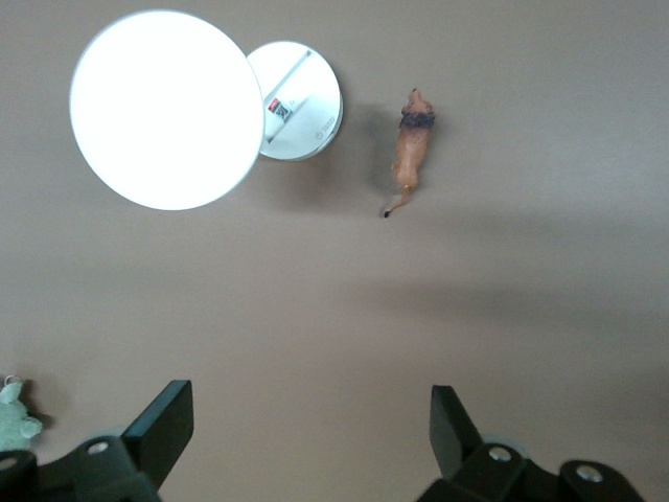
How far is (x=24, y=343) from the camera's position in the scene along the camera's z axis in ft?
1.749

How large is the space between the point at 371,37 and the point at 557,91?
8.22 inches

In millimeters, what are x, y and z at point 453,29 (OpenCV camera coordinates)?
(123, -241, 429)

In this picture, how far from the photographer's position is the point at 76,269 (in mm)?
509

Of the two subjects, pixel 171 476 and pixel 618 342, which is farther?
pixel 171 476

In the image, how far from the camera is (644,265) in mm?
458

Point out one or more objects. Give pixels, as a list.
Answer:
- green plush (14, 417)

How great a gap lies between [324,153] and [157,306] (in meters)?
0.284

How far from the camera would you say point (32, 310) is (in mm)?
523

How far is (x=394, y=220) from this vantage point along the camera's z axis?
469mm

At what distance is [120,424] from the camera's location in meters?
0.545

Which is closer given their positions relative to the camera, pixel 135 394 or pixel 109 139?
pixel 109 139

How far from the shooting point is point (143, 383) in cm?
53.1

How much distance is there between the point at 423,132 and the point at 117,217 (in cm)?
37.5

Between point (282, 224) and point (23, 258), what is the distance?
33.9 cm

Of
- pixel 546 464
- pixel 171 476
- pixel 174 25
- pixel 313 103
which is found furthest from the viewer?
pixel 171 476

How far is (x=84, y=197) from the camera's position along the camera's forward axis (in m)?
0.492

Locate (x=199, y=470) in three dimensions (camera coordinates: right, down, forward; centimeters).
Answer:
(-19.0, 29.4, 55.0)
